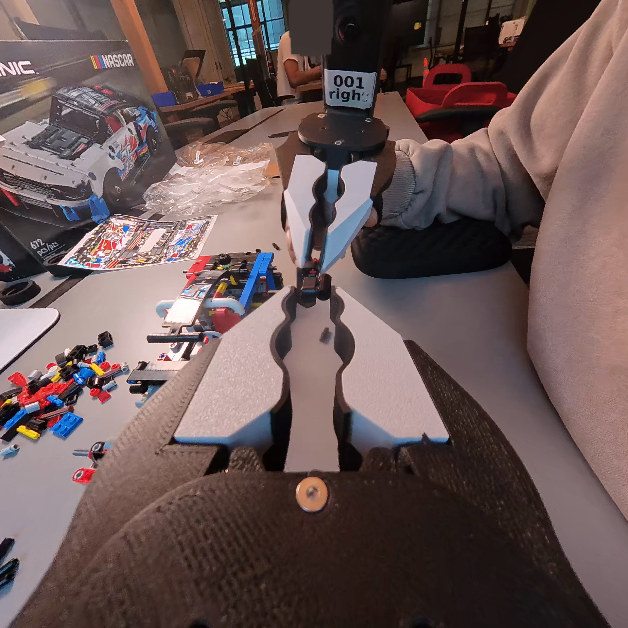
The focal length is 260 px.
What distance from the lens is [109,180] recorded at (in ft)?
1.62

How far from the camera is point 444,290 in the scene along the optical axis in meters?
0.28

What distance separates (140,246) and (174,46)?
262.37 inches

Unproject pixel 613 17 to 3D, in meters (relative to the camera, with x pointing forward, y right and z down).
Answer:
(0.199, 0.226, -0.224)

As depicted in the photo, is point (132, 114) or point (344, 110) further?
point (132, 114)

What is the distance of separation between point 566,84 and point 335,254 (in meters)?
0.27

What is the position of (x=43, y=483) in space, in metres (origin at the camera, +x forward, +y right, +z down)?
(0.187, -0.192, 0.121)

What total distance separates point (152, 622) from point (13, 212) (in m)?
0.56

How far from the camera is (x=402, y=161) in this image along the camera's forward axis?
285mm

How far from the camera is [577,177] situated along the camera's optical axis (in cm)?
19.2

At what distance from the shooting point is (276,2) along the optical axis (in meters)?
4.63

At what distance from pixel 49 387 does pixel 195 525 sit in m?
0.30

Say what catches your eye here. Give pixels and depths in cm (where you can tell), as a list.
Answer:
- smooth grey table (425, 340)
- small black subassembly (314, 284): 14.1 cm
- half-built car chassis (220, 292)

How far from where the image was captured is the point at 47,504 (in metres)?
0.18

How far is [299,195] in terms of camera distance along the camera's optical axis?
0.18 m

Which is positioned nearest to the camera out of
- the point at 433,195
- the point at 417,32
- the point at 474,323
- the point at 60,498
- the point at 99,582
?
the point at 99,582

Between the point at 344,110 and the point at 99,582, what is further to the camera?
the point at 344,110

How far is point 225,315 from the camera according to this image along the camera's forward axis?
0.21 metres
